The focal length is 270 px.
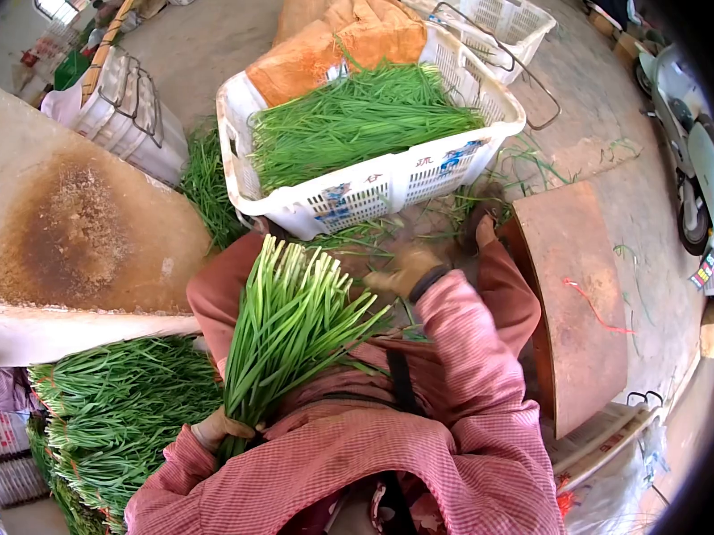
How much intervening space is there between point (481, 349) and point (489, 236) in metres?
0.486

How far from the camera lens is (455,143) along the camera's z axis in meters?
0.480

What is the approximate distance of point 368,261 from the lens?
2.725 feet

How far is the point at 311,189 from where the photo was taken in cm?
48.9

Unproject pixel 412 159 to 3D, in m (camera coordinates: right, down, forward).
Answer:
(0.115, -0.217, 0.516)

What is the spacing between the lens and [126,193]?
0.423 metres

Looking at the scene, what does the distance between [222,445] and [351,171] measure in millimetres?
514

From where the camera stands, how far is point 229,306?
0.422m

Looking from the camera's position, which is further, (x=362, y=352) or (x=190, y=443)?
(x=362, y=352)

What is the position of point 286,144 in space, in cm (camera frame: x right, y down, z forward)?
(-17.4, -31.6, 63.5)

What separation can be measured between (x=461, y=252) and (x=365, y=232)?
1.015ft

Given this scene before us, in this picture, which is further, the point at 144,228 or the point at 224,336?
the point at 144,228

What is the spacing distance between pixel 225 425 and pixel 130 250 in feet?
1.239

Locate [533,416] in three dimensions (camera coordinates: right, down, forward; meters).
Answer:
(0.231, 0.183, 0.253)

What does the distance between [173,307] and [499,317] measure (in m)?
0.625

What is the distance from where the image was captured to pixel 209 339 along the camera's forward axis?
425mm

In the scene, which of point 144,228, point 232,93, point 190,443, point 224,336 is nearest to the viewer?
point 190,443

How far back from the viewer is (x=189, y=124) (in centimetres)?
99.2

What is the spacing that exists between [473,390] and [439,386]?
4.93 inches

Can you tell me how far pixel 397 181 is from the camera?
58.3 cm

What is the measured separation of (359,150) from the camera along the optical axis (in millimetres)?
600

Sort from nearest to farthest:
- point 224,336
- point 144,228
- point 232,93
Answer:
1. point 224,336
2. point 144,228
3. point 232,93
